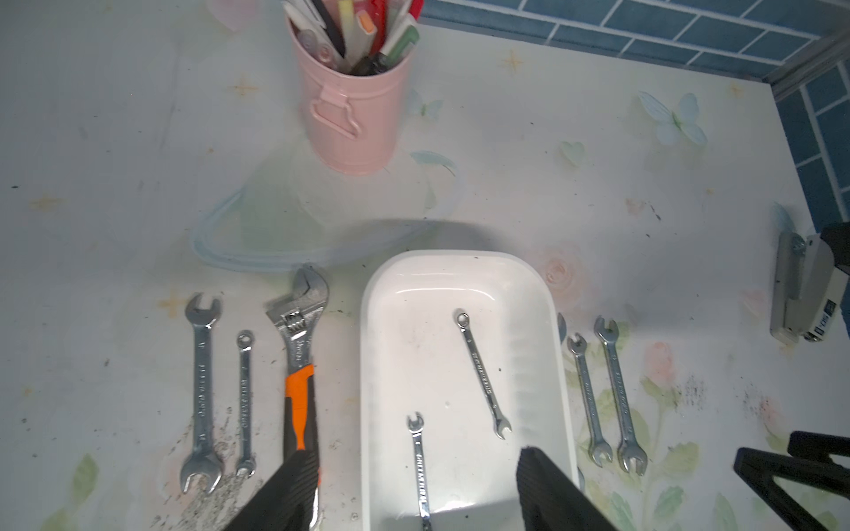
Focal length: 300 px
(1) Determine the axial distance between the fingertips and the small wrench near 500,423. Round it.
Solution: 0.14 meters.
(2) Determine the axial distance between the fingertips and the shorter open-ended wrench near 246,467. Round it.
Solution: 0.09 meters.
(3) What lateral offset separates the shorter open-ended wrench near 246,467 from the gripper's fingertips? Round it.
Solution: Left by 0.14 meters.
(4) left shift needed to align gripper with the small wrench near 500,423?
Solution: No.
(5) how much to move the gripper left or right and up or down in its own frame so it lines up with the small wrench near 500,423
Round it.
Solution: Right by 0.08 meters; down by 0.16 meters.
